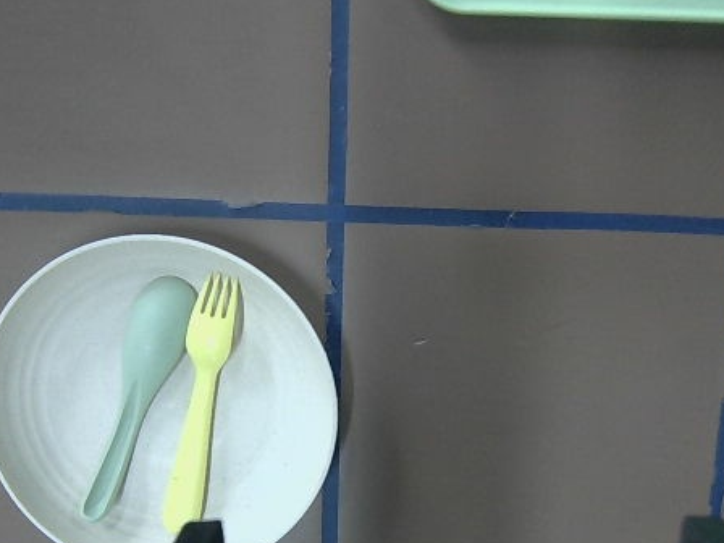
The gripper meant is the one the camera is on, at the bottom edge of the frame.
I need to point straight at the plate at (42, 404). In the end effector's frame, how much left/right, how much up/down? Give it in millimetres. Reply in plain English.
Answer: To center the plate at (42, 404) on the tool axis, the gripper moves 224mm left and 49mm down.
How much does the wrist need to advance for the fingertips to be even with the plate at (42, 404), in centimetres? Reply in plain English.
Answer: Depth-wise, along the approach, the plate at (42, 404) lies in front of the fingers by 27.3cm.
